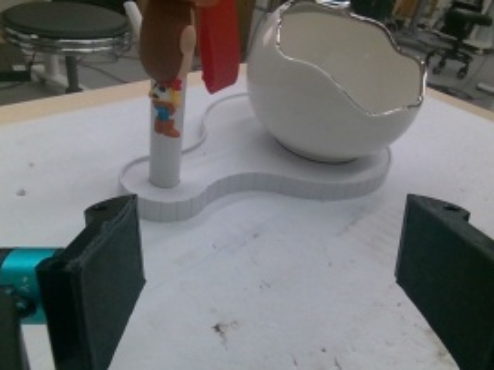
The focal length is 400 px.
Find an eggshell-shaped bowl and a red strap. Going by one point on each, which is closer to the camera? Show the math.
Eggshell-shaped bowl: at (336, 86), depth ≈ 25.0 cm
Red strap: at (218, 49), depth ≈ 20.0 cm
Compare the depths: 20.0 < 25.0
Answer: red strap
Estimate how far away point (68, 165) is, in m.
0.28
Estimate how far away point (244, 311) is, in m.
0.20
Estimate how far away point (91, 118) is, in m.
0.34
